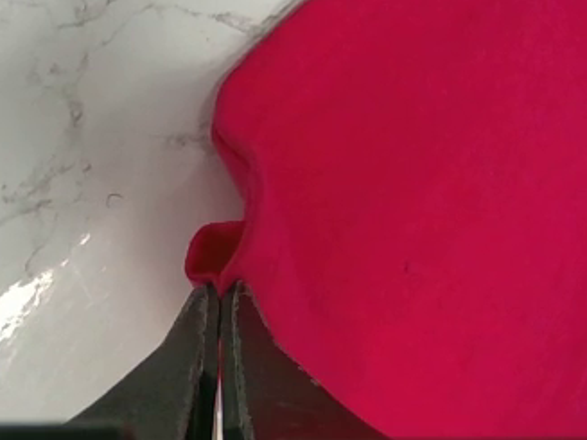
**Question:** Using depth, how far is pixel (517, 8) from pixel (245, 49)? Measure in centimetres.
**Answer:** 9.9 cm

**Question:** Camera-wise, pixel (121, 0) or pixel (517, 8), which is closer?
**Answer:** Pixel (121, 0)

**Question:** How far away does pixel (245, 49) sit from the point where this was shot? Measure in centimetres.
**Answer:** 19.1 cm

**Question:** Which object lies further away from the lens, pixel (476, 281) or pixel (192, 70)?
**Answer:** Pixel (476, 281)

